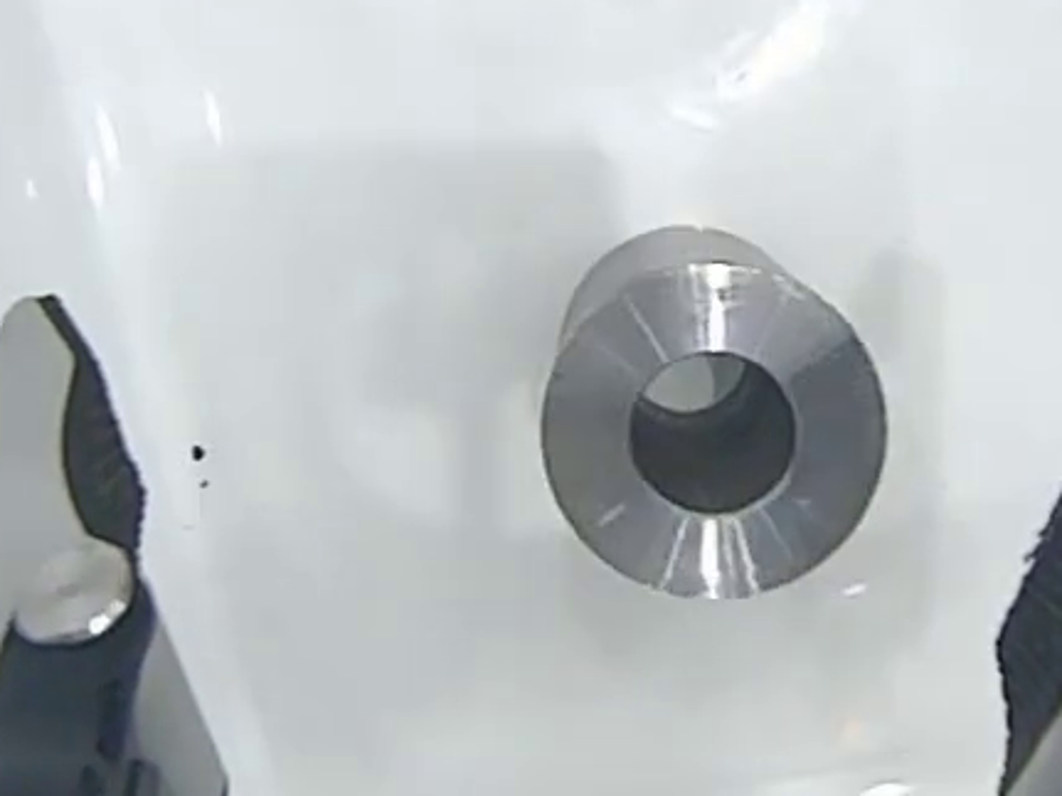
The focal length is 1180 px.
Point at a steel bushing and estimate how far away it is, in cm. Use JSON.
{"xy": [718, 447], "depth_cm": 13.3}
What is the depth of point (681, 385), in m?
0.132
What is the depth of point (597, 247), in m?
0.176
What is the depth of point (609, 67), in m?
0.172
